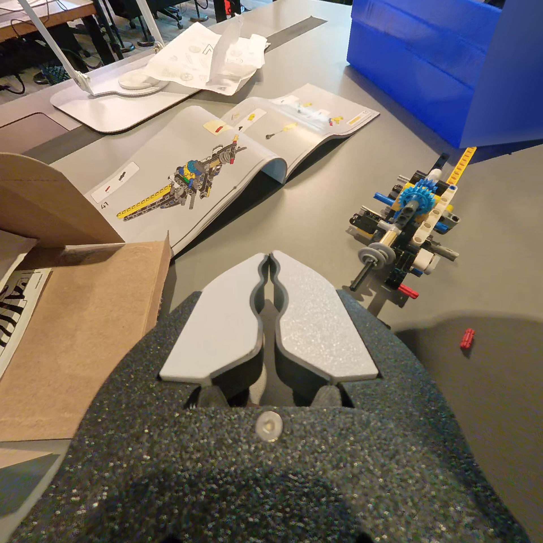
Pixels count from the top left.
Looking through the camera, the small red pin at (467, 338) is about 6.1in away.
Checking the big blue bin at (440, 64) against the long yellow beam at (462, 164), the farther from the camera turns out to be the big blue bin.
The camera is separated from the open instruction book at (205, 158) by 8.6in.
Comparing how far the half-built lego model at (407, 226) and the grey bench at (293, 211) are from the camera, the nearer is the half-built lego model.
